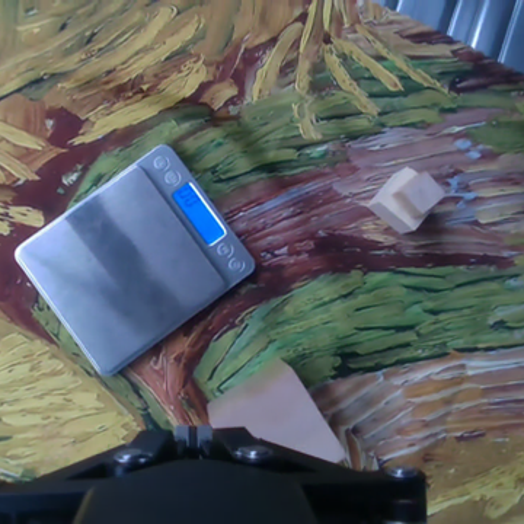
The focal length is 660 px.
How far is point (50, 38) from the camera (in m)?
0.45
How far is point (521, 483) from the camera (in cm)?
43.7
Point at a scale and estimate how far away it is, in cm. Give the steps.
Position in the image: (137, 256)
Edges: (58, 315), (212, 202)
Span in the image = sqrt((212 - 58)^2 + (315 - 202)^2) = 191 px
True span: about 12.5 cm
Distance = focal length * true span / span in the image = 660 * 12.5 / 191 = 43.2 cm
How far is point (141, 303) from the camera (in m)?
0.43
